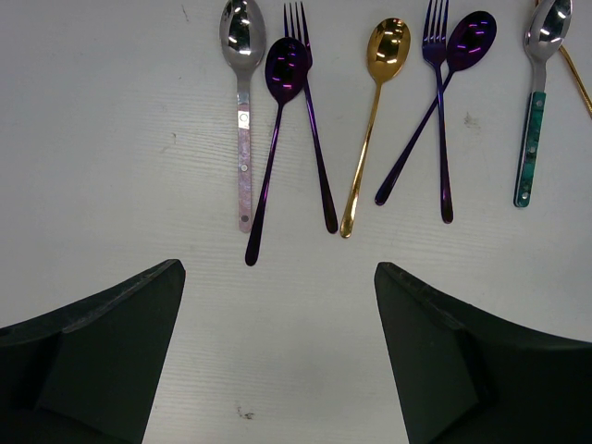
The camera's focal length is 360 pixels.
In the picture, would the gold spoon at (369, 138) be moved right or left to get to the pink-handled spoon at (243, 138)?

left

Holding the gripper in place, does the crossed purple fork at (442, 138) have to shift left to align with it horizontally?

yes

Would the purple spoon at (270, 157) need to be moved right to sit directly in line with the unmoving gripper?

yes

